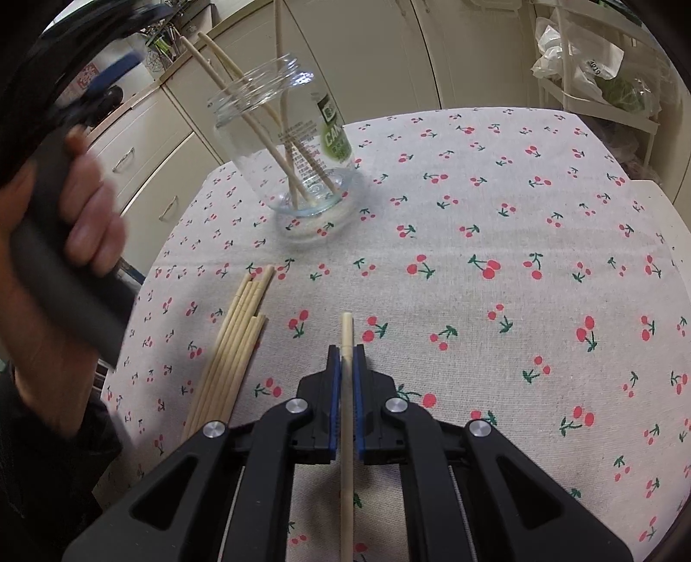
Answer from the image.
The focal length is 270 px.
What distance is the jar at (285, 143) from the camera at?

14.4 cm

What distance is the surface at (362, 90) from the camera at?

74.0 cm

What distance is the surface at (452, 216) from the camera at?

15.5 cm

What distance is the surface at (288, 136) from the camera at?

14.1 cm

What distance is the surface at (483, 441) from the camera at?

5.8 cm

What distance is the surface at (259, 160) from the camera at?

15.5 cm

